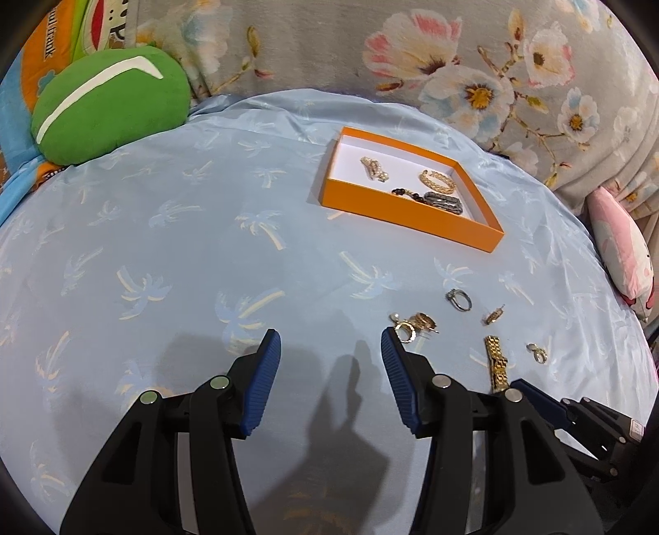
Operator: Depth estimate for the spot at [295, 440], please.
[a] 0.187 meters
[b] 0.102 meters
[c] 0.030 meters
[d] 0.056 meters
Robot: b
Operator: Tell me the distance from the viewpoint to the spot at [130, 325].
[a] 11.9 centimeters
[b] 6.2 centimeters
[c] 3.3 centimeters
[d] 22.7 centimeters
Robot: a
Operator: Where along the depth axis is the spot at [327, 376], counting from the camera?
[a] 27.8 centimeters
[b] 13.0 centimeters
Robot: b
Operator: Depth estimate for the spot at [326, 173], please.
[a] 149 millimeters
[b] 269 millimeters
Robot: b
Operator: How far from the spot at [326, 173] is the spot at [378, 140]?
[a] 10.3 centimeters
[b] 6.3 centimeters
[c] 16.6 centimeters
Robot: c
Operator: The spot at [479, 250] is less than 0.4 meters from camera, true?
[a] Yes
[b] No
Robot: a
